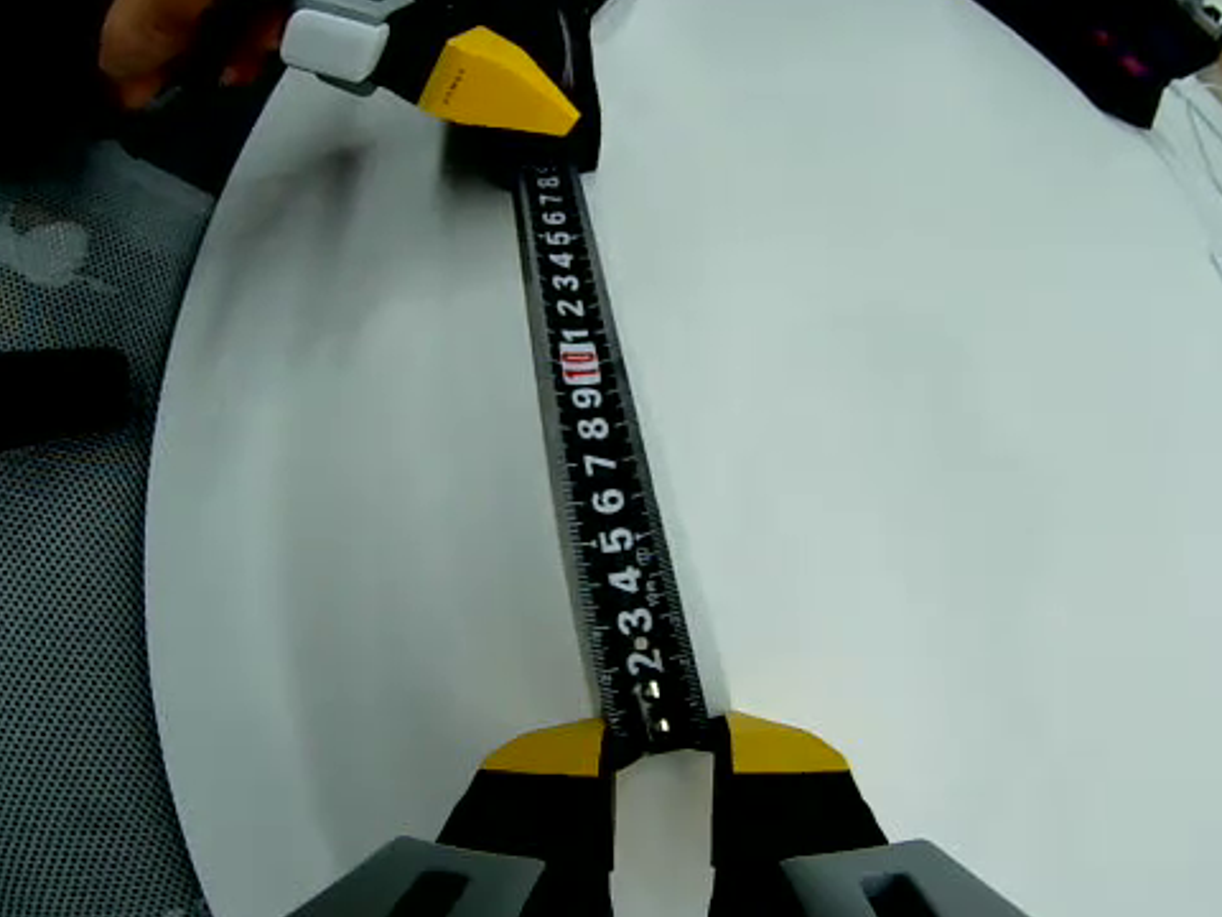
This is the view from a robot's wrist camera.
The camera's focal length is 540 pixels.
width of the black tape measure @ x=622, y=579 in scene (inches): 1
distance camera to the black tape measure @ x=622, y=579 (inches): 5
